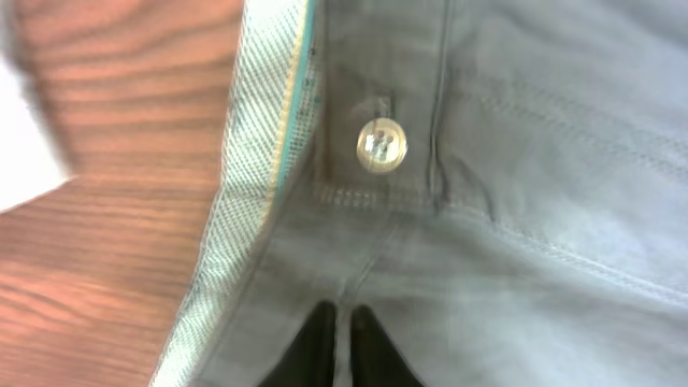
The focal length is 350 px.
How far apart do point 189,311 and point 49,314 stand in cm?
6.4

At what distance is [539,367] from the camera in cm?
13.7

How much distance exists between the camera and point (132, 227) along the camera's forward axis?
13.7 centimetres

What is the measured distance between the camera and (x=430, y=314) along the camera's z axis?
0.136 metres

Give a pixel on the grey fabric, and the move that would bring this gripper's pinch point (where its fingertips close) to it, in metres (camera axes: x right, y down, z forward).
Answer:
[516, 215], offset (0.061, -0.026, 0.028)

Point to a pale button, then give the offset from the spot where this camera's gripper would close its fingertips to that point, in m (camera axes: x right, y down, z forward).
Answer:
(383, 145), offset (0.014, -0.051, 0.026)

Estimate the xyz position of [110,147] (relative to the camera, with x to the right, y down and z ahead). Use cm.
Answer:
(-8.8, -1.8, 13.0)

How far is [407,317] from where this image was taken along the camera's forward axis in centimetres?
13.7

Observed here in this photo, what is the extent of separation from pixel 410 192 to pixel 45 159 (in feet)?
0.450

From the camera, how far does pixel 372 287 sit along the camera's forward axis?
134 mm

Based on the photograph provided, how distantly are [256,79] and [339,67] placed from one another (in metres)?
0.028

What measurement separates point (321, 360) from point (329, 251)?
0.063 meters

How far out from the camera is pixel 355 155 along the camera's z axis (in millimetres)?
123

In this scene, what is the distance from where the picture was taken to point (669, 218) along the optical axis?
12.1cm

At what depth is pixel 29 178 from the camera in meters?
0.133

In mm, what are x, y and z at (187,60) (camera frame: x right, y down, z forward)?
(-55, -47, 121)
